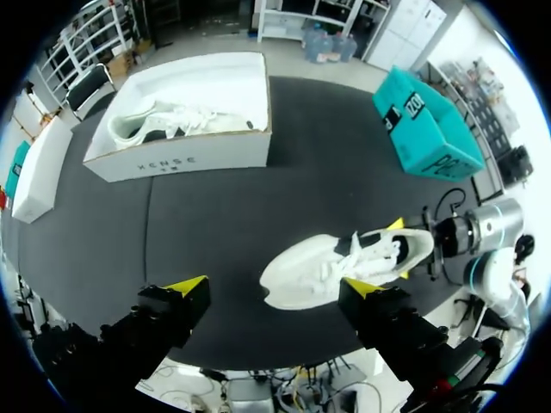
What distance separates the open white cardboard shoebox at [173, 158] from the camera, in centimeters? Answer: The distance between the lens and the open white cardboard shoebox at [173, 158] is 26.3 cm.
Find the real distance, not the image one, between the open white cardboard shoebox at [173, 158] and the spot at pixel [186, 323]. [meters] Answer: Taking depth into account, the open white cardboard shoebox at [173, 158] and the spot at pixel [186, 323] are 0.271 m apart.
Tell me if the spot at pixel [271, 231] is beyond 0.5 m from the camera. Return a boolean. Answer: false
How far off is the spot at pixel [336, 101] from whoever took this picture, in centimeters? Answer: Looking through the camera, the spot at pixel [336, 101] is about 41.8 cm away.
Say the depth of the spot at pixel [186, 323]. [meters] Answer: The range from the camera to the spot at pixel [186, 323] is 0.076 m.
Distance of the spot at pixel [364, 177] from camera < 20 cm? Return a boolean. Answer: false
